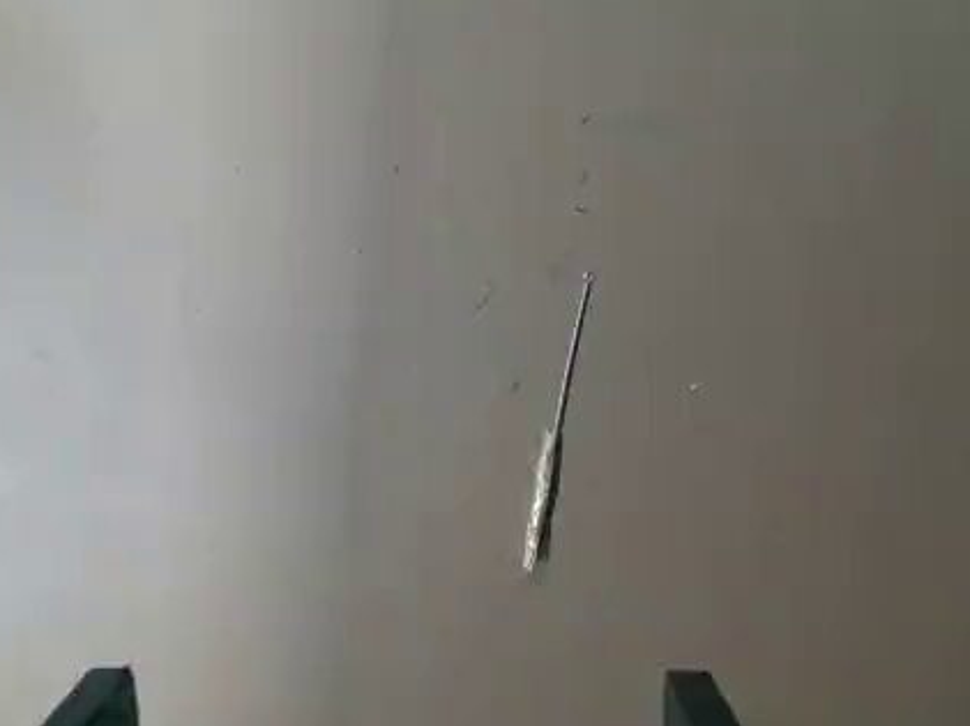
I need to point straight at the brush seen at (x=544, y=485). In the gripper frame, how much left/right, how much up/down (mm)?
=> 64 mm to the right, 71 mm down.
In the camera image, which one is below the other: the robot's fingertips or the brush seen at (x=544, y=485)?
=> The robot's fingertips.
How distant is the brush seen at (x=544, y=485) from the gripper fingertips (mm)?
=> 433 mm.
